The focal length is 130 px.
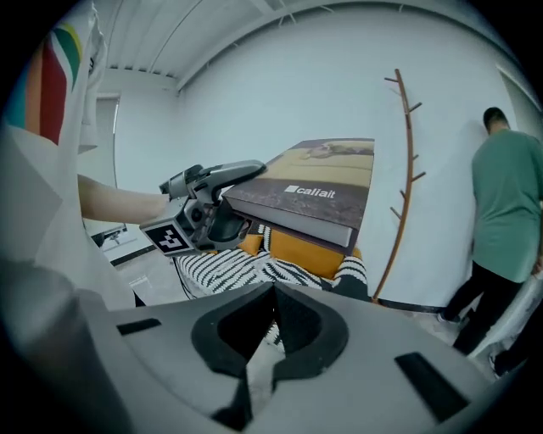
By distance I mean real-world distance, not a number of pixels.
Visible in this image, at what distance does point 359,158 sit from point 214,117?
1.911 meters

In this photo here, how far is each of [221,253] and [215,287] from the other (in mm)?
431

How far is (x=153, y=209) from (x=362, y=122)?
113.9 cm

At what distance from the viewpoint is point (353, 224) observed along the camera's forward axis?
85 millimetres

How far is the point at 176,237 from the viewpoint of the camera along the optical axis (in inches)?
5.79

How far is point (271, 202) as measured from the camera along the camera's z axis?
130mm

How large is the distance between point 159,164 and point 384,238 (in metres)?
2.825

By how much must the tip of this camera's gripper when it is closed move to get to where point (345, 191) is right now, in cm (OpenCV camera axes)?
(7.3, -7.6, 0.1)

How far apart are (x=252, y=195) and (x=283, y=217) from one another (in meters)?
0.054

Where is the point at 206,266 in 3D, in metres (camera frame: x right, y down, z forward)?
(-0.523, 0.391, 0.908)

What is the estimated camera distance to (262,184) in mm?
161

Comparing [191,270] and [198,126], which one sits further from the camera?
[198,126]

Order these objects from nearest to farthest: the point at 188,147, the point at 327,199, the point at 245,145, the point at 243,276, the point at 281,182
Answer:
the point at 327,199 → the point at 281,182 → the point at 243,276 → the point at 245,145 → the point at 188,147

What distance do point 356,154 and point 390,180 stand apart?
2.795 ft

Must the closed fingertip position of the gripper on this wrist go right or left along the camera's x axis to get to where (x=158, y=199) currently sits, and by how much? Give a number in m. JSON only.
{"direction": "left", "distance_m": 0.169}

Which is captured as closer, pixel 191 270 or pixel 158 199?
pixel 158 199

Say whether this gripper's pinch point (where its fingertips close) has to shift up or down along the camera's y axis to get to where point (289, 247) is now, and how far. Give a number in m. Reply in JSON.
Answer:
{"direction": "down", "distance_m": 0.168}

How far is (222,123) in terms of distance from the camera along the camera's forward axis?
50.45 inches

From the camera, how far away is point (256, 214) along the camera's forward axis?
148 mm

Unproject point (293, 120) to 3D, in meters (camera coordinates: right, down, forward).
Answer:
(0.165, -0.794, 0.909)

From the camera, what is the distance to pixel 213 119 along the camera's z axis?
4.425ft

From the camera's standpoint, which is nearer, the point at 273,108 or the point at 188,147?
the point at 273,108

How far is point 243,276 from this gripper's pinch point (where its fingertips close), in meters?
0.801

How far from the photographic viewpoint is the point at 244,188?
0.170 metres

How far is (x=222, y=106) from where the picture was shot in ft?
3.992

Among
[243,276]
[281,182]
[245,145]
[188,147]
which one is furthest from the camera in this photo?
[188,147]

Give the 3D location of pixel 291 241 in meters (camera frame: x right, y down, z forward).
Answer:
(0.127, 0.169, 0.879)
